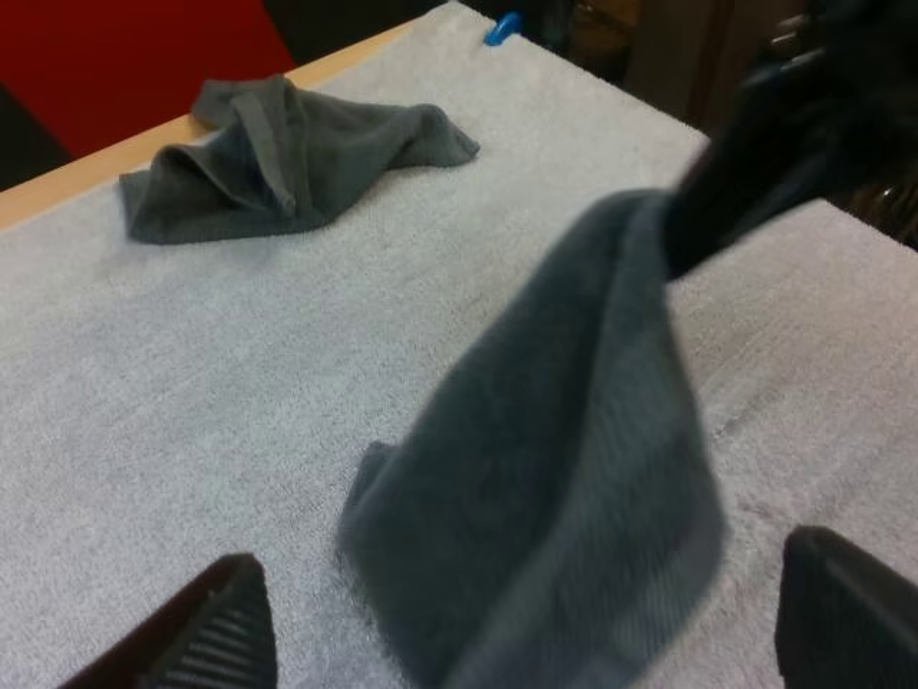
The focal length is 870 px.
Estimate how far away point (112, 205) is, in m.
0.577
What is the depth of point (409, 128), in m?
0.637
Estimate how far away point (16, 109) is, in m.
0.882
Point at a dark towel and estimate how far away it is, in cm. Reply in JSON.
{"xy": [297, 154], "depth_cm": 59.2}
